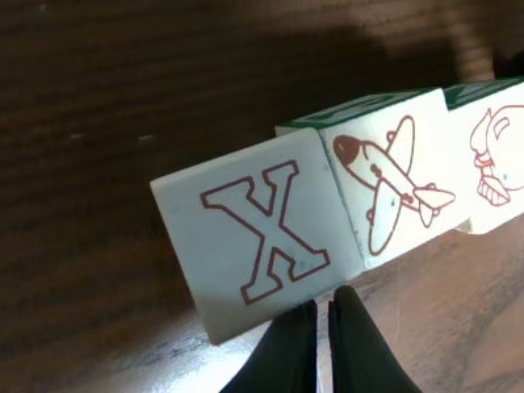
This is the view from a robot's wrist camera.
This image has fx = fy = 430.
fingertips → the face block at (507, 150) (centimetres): 6
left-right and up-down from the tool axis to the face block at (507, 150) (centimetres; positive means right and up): 4, 3
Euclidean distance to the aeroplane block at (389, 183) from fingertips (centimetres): 3
